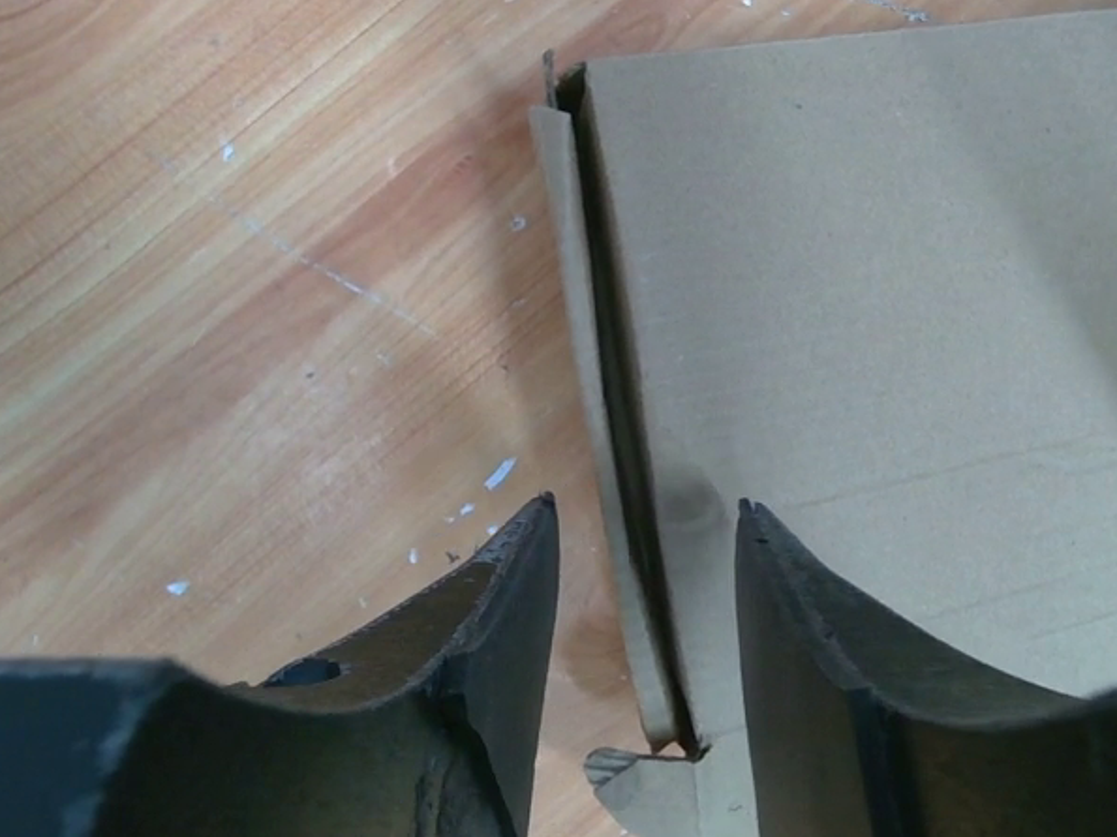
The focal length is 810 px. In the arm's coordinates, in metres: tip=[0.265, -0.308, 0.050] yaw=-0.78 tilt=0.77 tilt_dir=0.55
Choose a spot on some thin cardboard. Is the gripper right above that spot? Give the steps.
Thin cardboard: pixel (995, 271)
Going straight down, the gripper lands at: (639, 506)
Offset right in the picture ≈ 0.074 m
Offset up in the picture ≈ 0.046 m
Picture right, in the arm's axes = (cos(yaw), sin(yaw)) = (cos(-0.78), sin(-0.78)) = (0.711, -0.703)
Picture up, in the arm's axes = (-sin(yaw), cos(yaw)) = (0.703, 0.711)
Move = offset right × picture right + offset up × picture up = 0.074 × (0.711, -0.703) + 0.046 × (0.703, 0.711) = (0.085, -0.019) m
New position = tip + move = (0.265, -0.308) + (0.085, -0.019) = (0.350, -0.327) m
Length of the move = √(0.085² + (-0.019)²) = 0.087 m
Lined up (within 0.02 m)? 0.087 ≥ 0.02, so no
